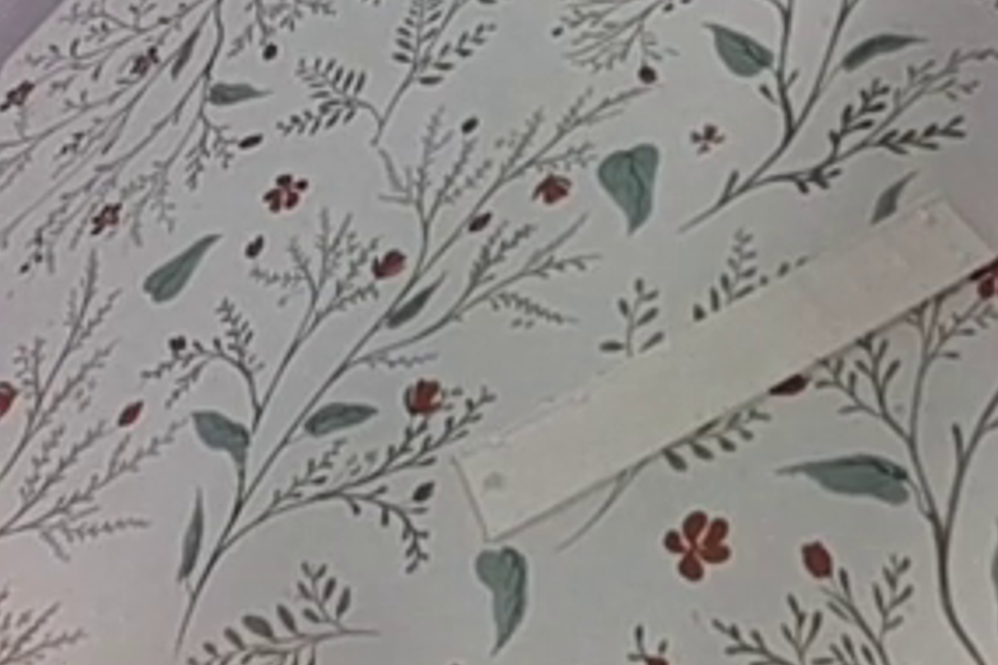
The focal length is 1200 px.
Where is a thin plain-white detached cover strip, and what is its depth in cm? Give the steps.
Position in the image: (737, 365)
Edge pixels: (472, 500), (966, 221)
Span in pixels = √((966 − 472)² + (500 − 221)²) = 567 px
Actual span ≈ 15.0 cm
Depth = focal length × actual span ÷ span in pixels = 1200 × 15.0 ÷ 567 = 31.7 cm
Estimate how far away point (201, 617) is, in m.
0.297
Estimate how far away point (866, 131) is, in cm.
35.0
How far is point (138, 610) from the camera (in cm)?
30.3
